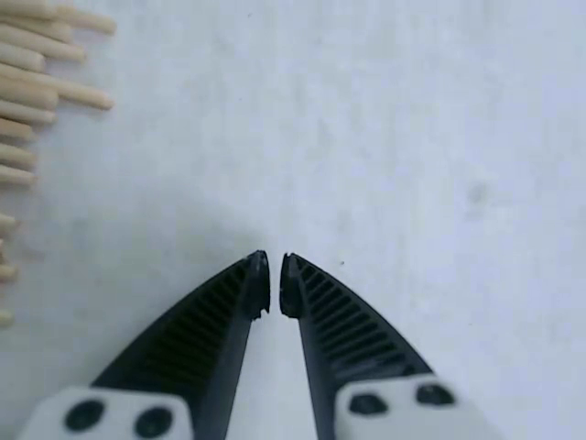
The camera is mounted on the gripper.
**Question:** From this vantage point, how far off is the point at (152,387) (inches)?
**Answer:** Depth: 3.2 in.

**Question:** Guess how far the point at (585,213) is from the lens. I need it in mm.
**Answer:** About 158 mm.

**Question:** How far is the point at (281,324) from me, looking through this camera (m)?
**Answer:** The point at (281,324) sits about 0.139 m away.

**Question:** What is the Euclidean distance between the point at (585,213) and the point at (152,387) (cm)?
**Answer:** My estimate is 16.3 cm.

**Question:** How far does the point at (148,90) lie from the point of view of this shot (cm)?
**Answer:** Approximately 13.4 cm.

